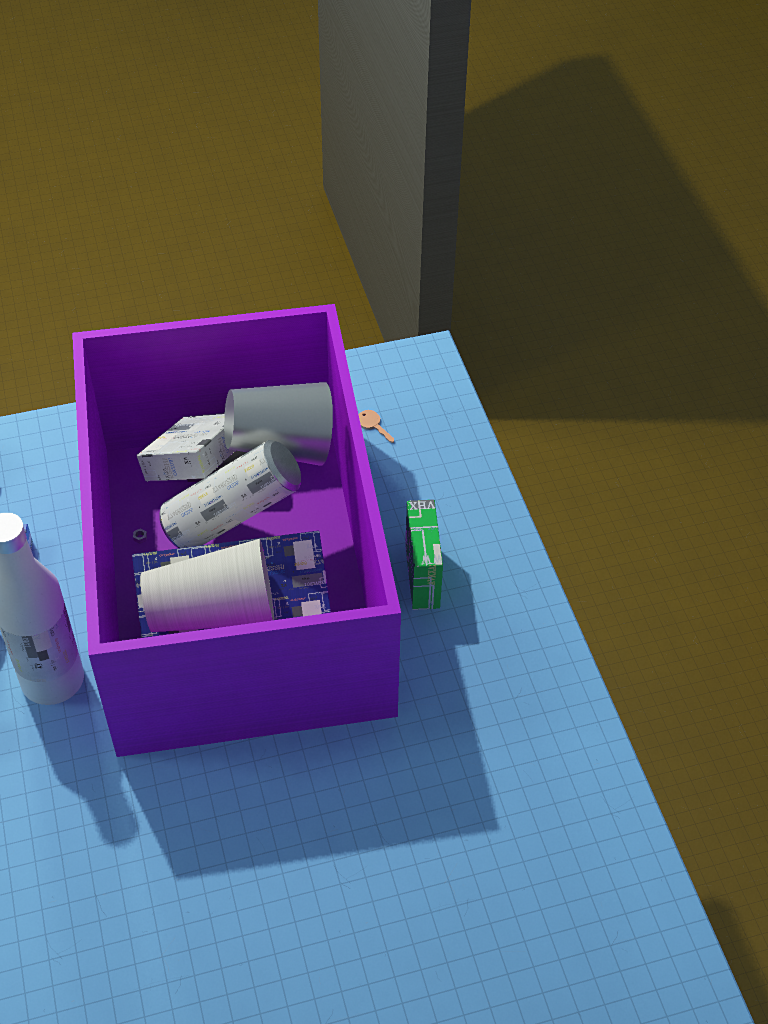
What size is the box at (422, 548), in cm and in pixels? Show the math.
Physical span: about 10.7 cm
Edges: (418, 500), (429, 608)
Apparent span = sqrt((429 - 418)^2 + (608 - 500)^2) = 109 px
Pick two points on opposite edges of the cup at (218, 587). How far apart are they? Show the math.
Physical span: about 11.3 cm
Edges: (142, 600), (268, 579)
Apparent span = sqrt((268 - 142)^2 + (600 - 579)^2) = 128 px
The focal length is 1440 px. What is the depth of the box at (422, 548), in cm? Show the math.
Distance from the camera = focal length * physical span / apparent span = 1440 * 10.7 / 109 = 141.4 cm
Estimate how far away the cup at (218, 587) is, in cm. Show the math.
Distance from the camera = focal length * physical span / apparent span = 1440 * 11.3 / 128 = 127.1 cm
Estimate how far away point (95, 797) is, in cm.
128.6
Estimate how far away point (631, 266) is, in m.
3.060
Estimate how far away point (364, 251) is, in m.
2.914
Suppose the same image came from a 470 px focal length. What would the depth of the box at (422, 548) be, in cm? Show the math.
Distance from the camera = focal length * physical span / apparent span = 470 * 10.7 / 109 = 46.1 cm
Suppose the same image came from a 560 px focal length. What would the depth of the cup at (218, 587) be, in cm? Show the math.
Distance from the camera = focal length * physical span / apparent span = 560 * 11.3 / 128 = 49.4 cm
